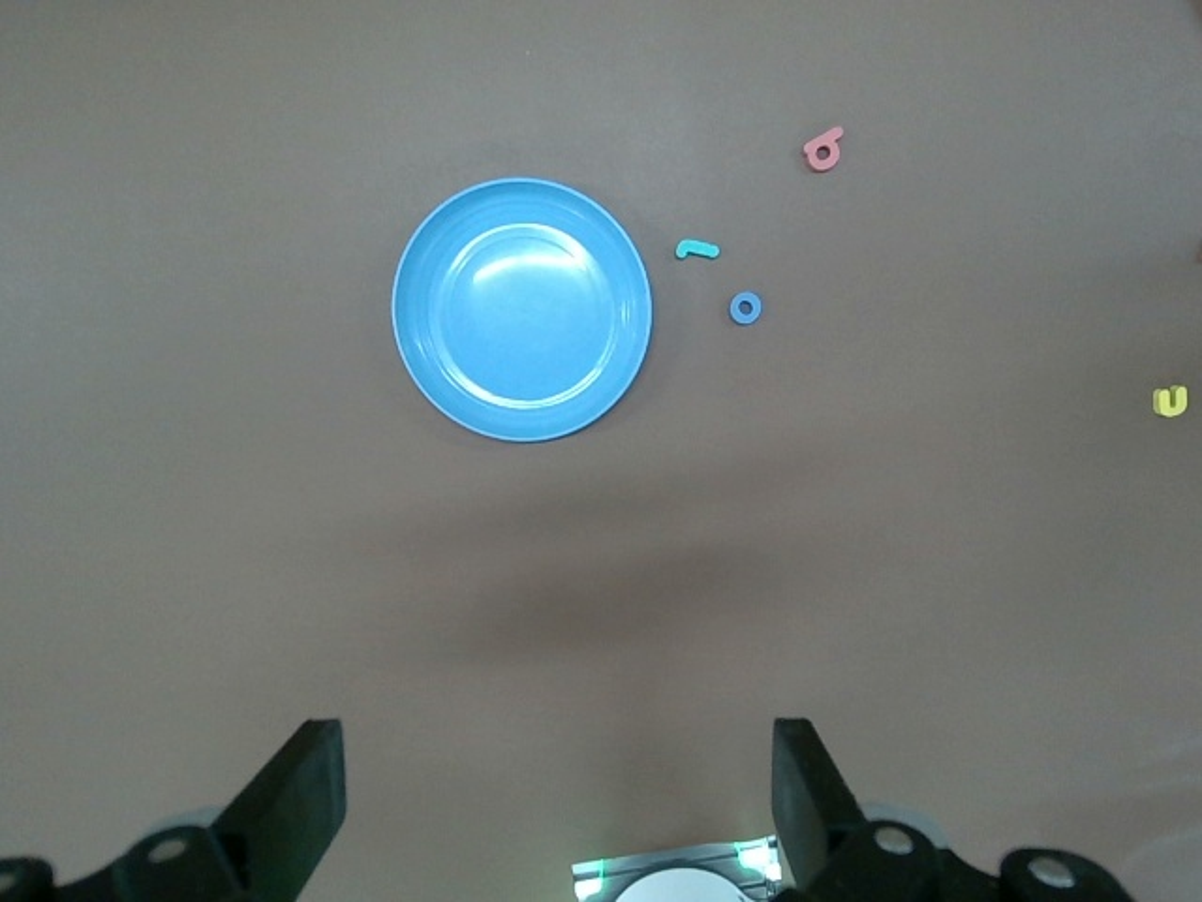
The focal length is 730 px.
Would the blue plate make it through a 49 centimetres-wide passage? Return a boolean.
True

